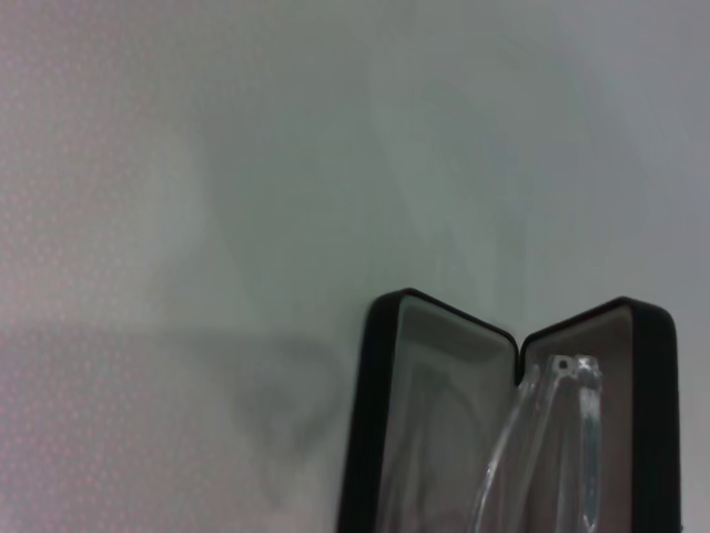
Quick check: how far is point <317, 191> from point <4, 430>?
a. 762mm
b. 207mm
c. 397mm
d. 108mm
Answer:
d.
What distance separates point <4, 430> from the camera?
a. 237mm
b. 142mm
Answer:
b.
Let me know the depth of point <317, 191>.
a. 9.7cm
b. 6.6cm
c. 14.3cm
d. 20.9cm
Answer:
d.
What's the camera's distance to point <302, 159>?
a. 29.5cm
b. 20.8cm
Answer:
b.
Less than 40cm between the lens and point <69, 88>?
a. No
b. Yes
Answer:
b.
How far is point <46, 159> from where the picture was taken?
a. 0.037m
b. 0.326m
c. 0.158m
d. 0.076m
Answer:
c.
